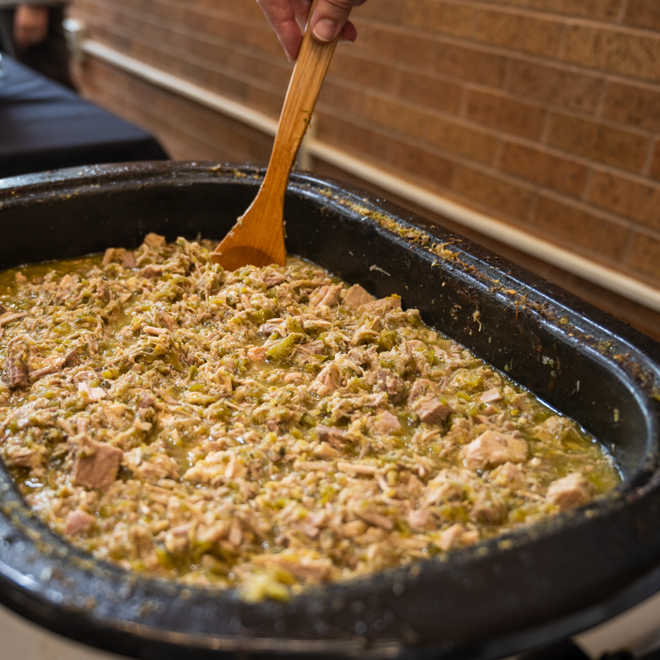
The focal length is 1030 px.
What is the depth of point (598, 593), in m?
0.39
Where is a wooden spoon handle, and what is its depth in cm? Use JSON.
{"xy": [299, 106], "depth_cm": 71.0}
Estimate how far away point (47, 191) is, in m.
0.77
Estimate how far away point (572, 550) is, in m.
0.41
